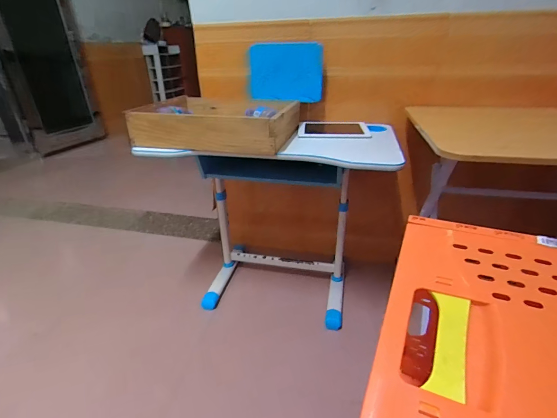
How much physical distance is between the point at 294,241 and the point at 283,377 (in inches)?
30.13

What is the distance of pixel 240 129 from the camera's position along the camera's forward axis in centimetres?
84.7

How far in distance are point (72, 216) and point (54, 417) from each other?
54.63 inches

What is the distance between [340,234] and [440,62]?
778 millimetres

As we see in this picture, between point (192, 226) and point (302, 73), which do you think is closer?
point (302, 73)

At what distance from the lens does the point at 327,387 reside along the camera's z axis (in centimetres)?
109.7

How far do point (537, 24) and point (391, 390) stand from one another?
1276 mm

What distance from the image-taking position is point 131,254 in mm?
1445

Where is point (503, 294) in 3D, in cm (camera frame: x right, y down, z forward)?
(26.9, 10.1, 37.3)

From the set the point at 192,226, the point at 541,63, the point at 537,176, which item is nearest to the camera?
the point at 537,176

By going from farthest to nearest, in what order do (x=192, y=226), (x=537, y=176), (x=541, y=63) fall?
(x=192, y=226) → (x=541, y=63) → (x=537, y=176)

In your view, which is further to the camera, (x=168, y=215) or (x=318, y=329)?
(x=168, y=215)

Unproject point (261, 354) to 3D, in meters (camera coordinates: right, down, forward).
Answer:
(-0.063, 0.543, 1.170)

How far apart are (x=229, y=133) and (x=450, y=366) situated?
72.7 cm

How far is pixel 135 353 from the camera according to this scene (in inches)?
42.75

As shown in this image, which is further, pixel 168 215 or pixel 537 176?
pixel 168 215

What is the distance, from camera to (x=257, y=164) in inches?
41.40

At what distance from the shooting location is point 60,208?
6.928 feet

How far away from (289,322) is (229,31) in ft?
3.773

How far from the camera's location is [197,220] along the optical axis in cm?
191.4

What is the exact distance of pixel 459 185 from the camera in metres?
1.226

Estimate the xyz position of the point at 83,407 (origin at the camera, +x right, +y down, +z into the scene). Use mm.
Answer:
(-608, 620, 976)

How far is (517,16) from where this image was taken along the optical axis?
40.92 inches
